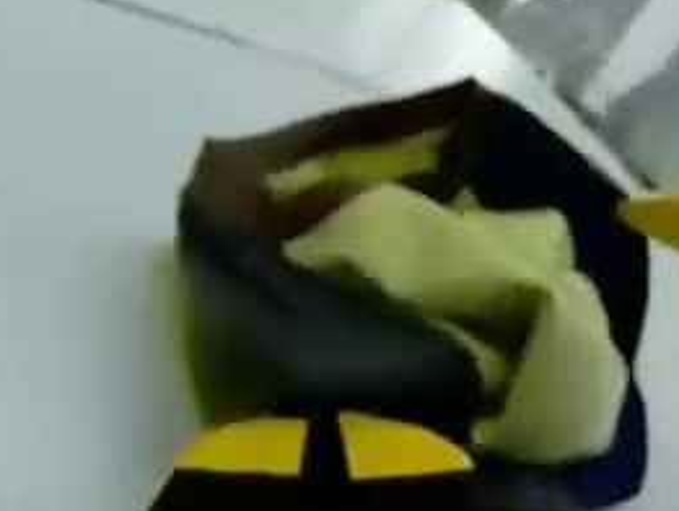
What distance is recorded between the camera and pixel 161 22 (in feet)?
1.084

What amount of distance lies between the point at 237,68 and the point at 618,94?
398.6 cm

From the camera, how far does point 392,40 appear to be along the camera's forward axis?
56.2 cm

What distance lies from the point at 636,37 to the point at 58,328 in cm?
437.9

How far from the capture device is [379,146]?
22.9 cm

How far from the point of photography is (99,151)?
0.220 meters

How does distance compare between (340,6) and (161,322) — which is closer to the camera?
(161,322)

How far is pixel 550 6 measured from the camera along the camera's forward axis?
2.288 metres

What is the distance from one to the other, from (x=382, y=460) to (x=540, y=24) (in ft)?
8.828

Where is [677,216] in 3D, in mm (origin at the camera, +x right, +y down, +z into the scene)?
(169, -14, 238)

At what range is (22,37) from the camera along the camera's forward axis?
0.789 feet

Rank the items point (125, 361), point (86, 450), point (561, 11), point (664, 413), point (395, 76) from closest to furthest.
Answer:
point (86, 450) < point (125, 361) < point (664, 413) < point (395, 76) < point (561, 11)

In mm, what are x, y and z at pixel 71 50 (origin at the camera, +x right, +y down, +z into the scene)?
(-145, -107, 256)

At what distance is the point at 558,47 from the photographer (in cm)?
239.7

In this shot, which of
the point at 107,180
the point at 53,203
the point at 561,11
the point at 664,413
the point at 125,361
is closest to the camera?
the point at 125,361

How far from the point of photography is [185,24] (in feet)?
1.131

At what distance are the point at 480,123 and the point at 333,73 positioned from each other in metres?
0.194

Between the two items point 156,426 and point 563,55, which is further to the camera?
point 563,55

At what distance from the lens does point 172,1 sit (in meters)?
0.353

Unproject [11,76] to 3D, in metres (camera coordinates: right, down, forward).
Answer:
(-0.156, -0.081, 0.218)

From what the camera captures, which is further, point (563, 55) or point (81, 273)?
point (563, 55)

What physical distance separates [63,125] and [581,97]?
12.796ft

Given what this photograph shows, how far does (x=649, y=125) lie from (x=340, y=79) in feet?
15.136
